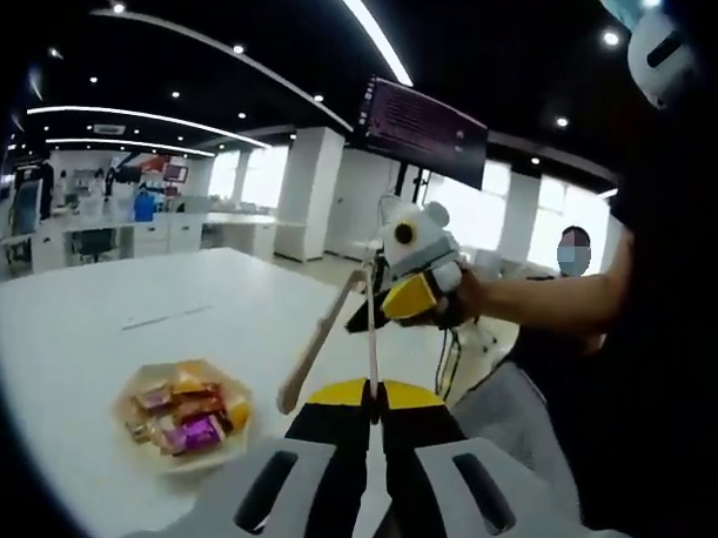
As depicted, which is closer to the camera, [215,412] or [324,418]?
[324,418]

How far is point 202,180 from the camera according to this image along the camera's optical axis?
501.6 cm

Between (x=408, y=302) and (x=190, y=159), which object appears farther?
(x=190, y=159)

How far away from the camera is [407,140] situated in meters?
0.83

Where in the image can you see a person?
(648, 340)

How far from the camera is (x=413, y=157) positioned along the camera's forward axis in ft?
2.81

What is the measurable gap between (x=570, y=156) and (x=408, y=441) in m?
4.49

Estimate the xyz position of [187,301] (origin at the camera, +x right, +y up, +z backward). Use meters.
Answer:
(-0.456, -0.083, -0.541)

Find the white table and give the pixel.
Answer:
[132, 304]

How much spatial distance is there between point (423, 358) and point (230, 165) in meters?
6.27

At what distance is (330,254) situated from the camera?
5072mm

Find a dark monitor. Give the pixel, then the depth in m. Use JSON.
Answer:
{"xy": [425, 128], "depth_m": 0.839}

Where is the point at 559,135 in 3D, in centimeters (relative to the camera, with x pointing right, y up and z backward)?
(276.9, 190.0, -222.9)

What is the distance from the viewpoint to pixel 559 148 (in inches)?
99.62

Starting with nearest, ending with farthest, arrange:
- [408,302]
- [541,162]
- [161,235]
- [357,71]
[408,302] → [161,235] → [357,71] → [541,162]

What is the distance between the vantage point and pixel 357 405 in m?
0.09

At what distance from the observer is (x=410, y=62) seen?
1.98m

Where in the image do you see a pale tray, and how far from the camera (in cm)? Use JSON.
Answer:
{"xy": [230, 449], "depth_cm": 20.2}

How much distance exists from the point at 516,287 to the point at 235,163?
249.67 inches

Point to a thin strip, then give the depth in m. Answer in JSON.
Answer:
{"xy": [166, 318], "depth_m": 0.433}

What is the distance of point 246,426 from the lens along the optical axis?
0.23m

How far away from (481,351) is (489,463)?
240.0 centimetres
